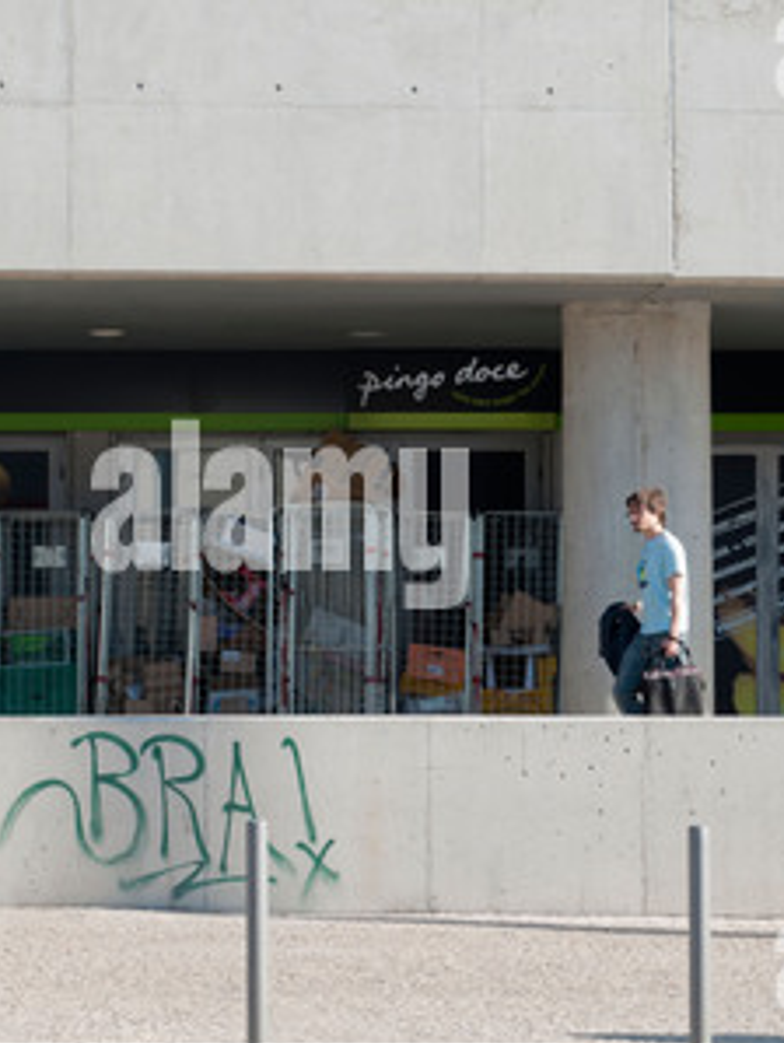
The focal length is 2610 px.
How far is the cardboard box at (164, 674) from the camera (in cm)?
1950.0
